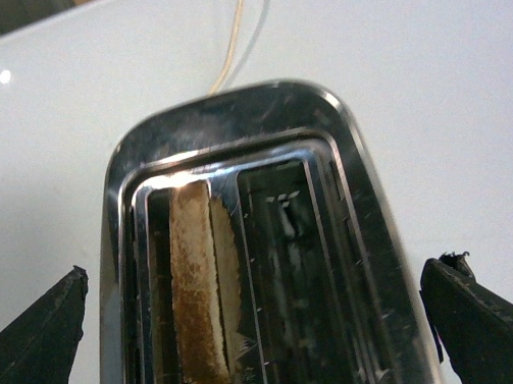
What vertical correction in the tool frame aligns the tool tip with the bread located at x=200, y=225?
Down 3.5 centimeters.
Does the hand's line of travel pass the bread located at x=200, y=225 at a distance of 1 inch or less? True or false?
False.
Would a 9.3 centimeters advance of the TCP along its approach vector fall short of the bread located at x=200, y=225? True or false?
False.
